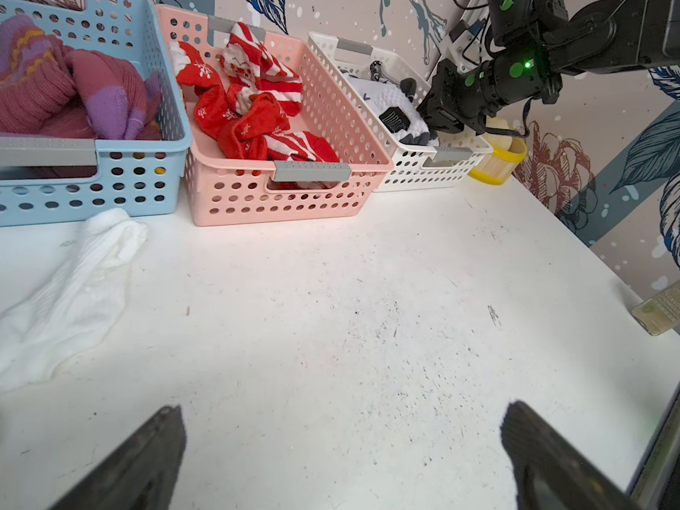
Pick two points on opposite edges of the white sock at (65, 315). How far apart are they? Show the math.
Real size: about 5.6 cm
Edge pixels: (37, 287), (94, 344)
Size in the image = sqrt((94 - 37)^2 + (344 - 287)^2) = 81 px
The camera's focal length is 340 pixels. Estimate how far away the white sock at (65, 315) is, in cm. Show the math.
Distance from the camera = focal length * real size / size in the image = 340 * 5.6 / 81 = 23.5 cm
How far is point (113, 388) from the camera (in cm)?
21.9
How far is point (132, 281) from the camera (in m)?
0.27
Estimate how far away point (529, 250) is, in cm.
53.6
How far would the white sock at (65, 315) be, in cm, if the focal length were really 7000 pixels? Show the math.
Distance from the camera = focal length * real size / size in the image = 7000 * 5.6 / 81 = 484.0 cm
